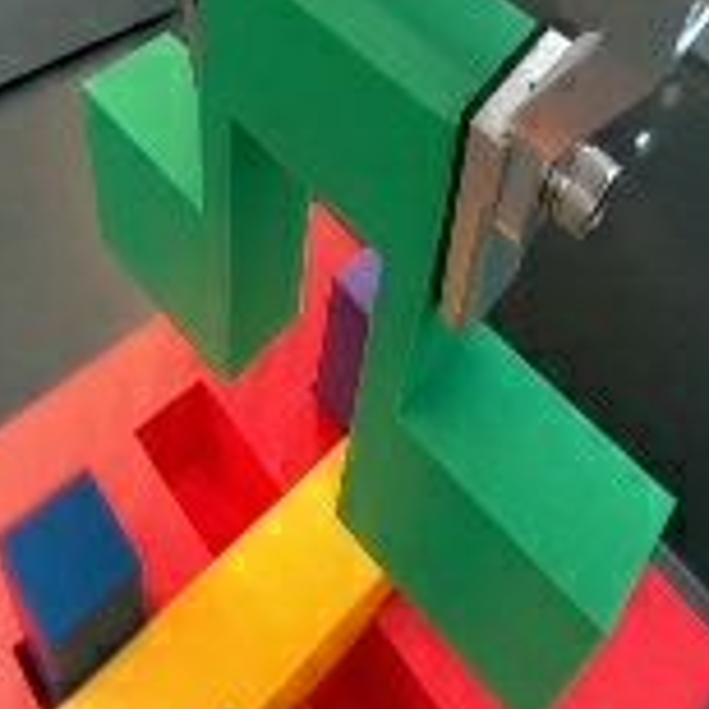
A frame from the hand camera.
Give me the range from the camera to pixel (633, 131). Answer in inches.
13.0 inches.
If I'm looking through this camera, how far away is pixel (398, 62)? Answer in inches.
4.5 inches.
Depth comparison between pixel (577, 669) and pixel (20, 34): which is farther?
Pixel (20, 34).
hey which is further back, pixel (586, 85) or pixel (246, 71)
Pixel (246, 71).
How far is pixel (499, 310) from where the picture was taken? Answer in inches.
15.8 inches.
